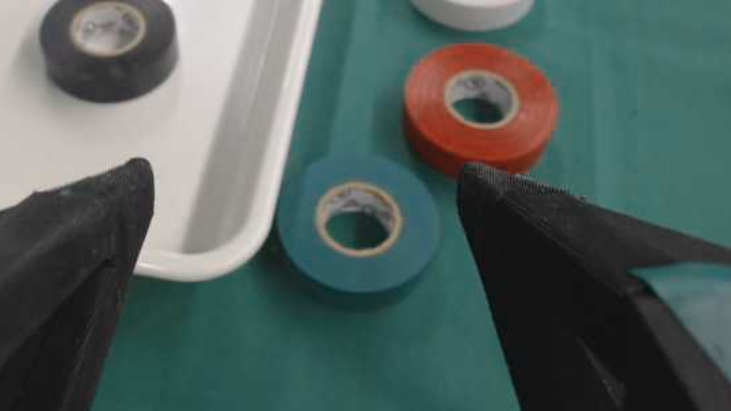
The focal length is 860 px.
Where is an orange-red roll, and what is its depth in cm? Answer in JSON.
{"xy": [484, 71], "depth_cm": 42.4}
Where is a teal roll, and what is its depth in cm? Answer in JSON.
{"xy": [373, 186], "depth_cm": 37.9}
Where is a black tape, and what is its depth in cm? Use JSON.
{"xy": [109, 37], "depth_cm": 44.0}
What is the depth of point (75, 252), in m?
0.120
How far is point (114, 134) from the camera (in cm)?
41.3
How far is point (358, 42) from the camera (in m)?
0.457
